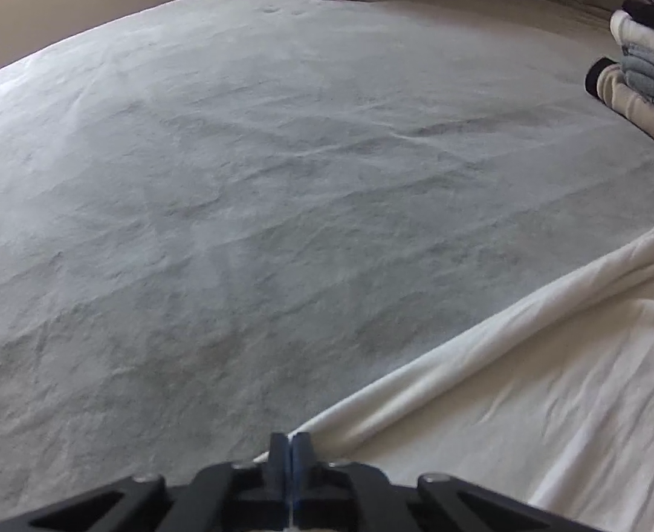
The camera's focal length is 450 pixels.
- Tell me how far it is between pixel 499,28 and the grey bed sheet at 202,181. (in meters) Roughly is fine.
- 0.57 m.
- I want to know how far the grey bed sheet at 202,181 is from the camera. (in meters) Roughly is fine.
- 0.31 m.
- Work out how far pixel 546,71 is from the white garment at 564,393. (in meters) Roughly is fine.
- 0.45 m.
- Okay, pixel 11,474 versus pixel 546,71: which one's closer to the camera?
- Pixel 11,474.
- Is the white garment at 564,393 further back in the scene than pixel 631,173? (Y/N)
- N.
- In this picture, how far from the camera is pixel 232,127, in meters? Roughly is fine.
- 0.37 m.
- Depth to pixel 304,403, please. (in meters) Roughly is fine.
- 0.18 m.
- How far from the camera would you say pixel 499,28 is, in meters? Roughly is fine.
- 0.61 m.
